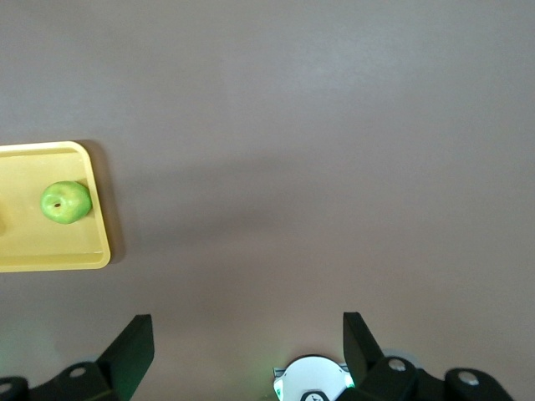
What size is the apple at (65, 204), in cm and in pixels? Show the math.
Physical span ≈ 8.1 cm
Endpoints: (60, 181), (70, 223)
Span in the image = √((70 - 60)² + (223 - 181)²) = 43 px
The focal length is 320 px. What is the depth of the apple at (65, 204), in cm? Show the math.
Distance from the camera = focal length × physical span / span in the image = 320 × 8.1 / 43 = 60.3 cm
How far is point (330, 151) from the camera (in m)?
0.595
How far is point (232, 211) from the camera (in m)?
0.643
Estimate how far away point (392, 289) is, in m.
0.666
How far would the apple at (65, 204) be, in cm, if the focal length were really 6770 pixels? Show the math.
Distance from the camera = focal length × physical span / span in the image = 6770 × 8.1 / 43 = 1275.3 cm
